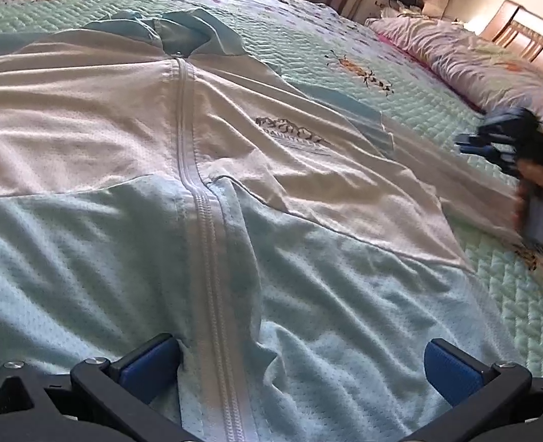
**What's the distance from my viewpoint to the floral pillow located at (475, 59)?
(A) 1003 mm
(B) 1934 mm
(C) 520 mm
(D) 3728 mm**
A

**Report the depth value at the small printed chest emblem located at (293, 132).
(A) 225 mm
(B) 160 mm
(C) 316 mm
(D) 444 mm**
C

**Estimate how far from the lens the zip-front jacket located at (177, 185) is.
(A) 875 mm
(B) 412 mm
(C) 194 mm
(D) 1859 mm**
C

